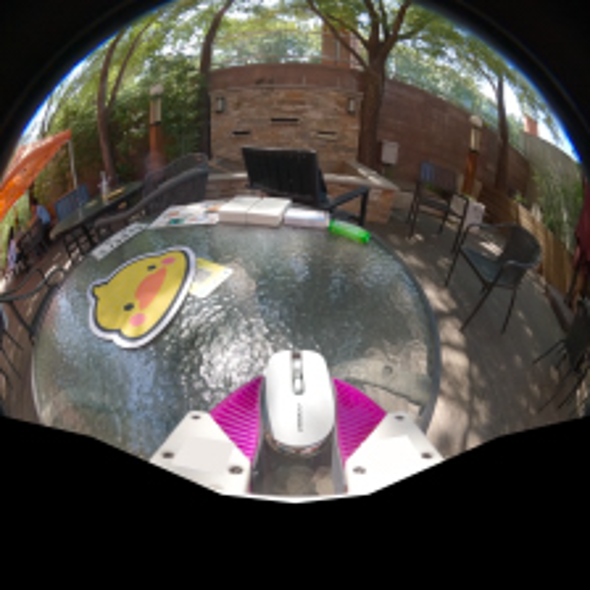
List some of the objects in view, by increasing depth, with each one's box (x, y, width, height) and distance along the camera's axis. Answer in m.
yellow duck mouse pad: [87, 248, 108, 100], 0.302 m
yellow paper: [190, 258, 42, 40], 0.360 m
green bottle: [329, 219, 42, 23], 0.473 m
white box: [245, 198, 47, 29], 0.504 m
white box: [219, 195, 42, 29], 0.506 m
black metal chair: [95, 153, 113, 84], 0.733 m
black metal chair: [242, 148, 127, 79], 0.921 m
black metal chair: [406, 161, 63, 92], 2.035 m

